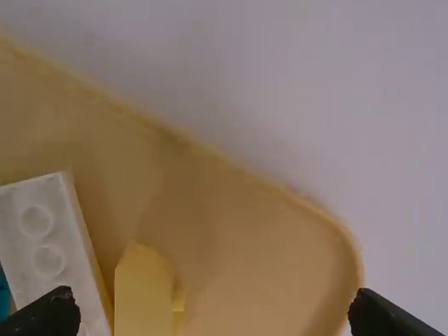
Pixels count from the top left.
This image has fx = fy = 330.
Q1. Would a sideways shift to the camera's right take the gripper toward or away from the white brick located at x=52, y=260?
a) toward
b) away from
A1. b

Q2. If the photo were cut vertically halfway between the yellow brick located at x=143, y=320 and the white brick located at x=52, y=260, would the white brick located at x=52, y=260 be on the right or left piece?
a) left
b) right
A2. a

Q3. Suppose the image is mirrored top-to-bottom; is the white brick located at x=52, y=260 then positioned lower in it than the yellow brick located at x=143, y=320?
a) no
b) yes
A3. b

